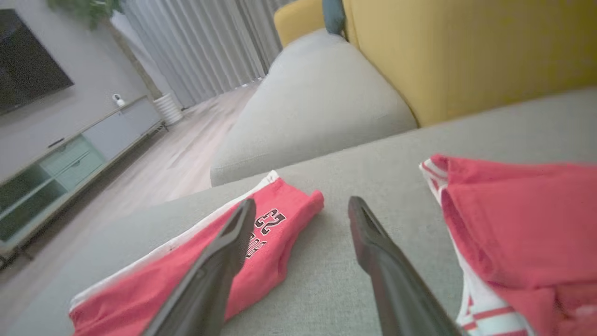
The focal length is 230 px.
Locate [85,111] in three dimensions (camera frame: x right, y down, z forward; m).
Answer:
(-2.223, -0.783, 2.309)

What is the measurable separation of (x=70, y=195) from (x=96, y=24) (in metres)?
2.16

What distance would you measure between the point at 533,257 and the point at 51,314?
57.7 centimetres

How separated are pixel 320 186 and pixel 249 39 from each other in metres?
3.58

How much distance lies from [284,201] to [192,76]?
4.04 meters

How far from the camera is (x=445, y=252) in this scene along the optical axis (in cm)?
18.5

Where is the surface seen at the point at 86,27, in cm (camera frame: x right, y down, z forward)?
(-241.1, -180.6, 246.1)

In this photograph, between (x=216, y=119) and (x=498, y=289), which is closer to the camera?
(x=498, y=289)

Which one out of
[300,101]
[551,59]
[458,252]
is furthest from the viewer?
[300,101]

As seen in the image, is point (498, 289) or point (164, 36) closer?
point (498, 289)

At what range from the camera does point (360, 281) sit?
7.58 inches

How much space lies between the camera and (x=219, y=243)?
8.2cm

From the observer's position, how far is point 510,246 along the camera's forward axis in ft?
0.45

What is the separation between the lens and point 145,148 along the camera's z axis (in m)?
2.69

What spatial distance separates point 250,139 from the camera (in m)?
0.63

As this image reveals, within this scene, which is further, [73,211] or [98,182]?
[98,182]

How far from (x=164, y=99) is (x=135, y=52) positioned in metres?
0.84

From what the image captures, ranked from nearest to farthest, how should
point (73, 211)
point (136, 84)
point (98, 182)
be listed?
1. point (73, 211)
2. point (98, 182)
3. point (136, 84)

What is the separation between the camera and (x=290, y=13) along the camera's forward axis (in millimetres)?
2302

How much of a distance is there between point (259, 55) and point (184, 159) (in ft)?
7.34

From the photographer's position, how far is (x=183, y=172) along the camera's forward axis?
1.62 meters

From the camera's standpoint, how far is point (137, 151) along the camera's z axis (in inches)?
105.47

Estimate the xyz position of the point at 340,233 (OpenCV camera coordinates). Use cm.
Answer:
(4.3, 4.8, 23.8)
